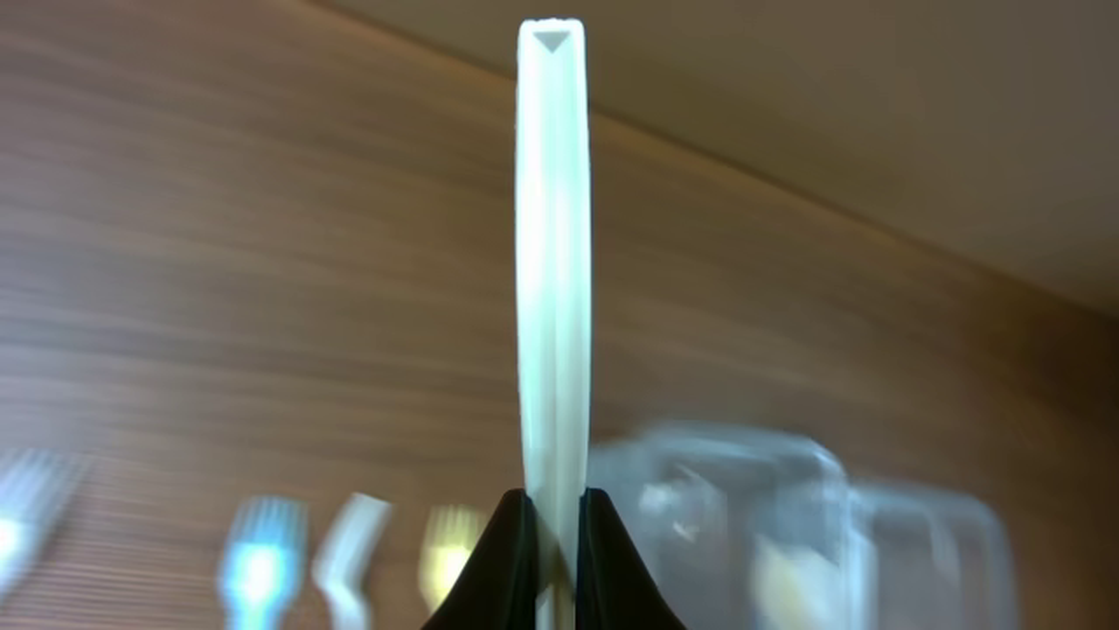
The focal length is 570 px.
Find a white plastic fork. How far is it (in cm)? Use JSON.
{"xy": [263, 566], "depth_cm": 28.4}
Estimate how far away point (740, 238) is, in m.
0.474
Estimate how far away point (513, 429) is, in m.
0.358
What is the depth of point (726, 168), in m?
0.487
